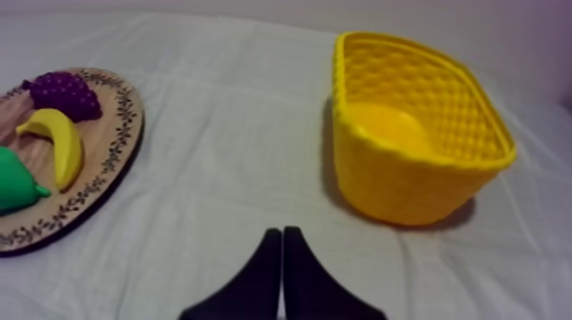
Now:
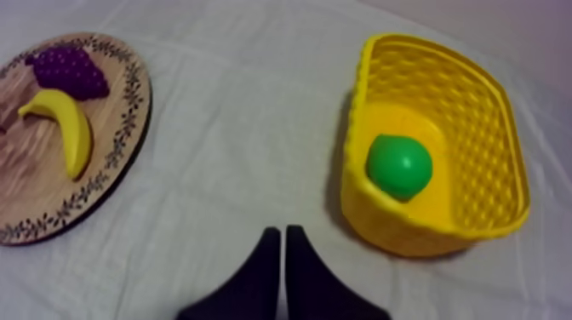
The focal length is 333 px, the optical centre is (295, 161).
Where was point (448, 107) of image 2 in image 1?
[419, 98]
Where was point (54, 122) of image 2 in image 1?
[49, 140]
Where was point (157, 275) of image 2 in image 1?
[160, 269]
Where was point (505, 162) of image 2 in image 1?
[482, 123]
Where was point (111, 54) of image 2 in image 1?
[102, 83]
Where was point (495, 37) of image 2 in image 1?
[453, 43]
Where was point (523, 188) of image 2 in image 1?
[505, 136]
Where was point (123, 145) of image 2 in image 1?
[119, 152]
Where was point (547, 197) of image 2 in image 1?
[532, 167]
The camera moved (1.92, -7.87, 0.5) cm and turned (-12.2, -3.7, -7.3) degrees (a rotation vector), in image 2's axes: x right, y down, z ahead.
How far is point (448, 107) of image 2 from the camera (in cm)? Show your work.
In image 1: (419, 98)
Lens distortion: too large to triangulate
Depth by eye ~ 36.9 cm
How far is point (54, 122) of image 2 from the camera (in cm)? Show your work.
In image 1: (49, 140)
Lens distortion: too large to triangulate
Depth by eye ~ 30.7 cm
